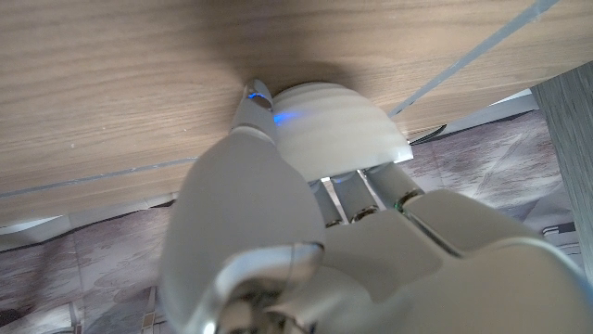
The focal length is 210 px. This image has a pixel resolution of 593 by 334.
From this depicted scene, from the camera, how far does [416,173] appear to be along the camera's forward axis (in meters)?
0.573

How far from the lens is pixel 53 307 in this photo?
48.2 cm

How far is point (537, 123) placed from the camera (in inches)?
20.57

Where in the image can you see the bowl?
(338,130)

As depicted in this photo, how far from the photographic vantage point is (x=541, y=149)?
53.3 centimetres

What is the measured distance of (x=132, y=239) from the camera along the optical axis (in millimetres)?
491

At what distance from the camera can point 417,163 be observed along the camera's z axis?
568mm

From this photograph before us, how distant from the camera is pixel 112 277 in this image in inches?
19.32

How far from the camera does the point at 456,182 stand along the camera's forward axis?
56.7 cm
